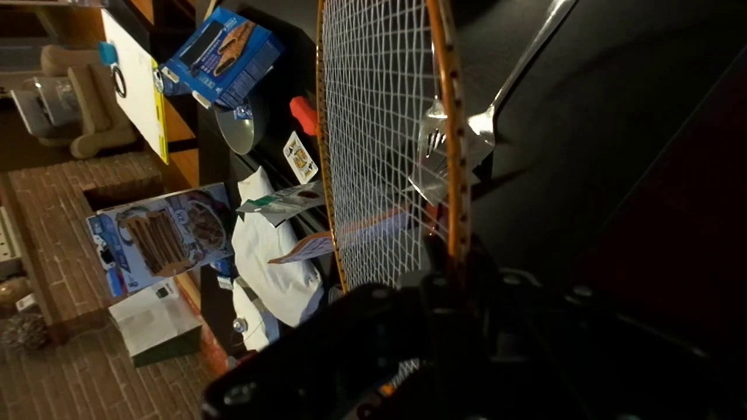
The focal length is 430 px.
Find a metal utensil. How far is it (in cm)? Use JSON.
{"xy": [481, 120], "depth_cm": 50.8}
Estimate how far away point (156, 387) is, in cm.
313.1
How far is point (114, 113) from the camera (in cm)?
455.5
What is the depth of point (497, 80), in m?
0.479
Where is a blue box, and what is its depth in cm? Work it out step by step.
Location: (229, 53)
Endpoints: (193, 95), (253, 22)
Span in the image = √((253 − 193)² + (95 − 22)²) = 94 px
Actual span ≈ 16.9 cm
Depth = focal length × actual span / span in the image = 430 × 16.9 / 94 = 77.3 cm
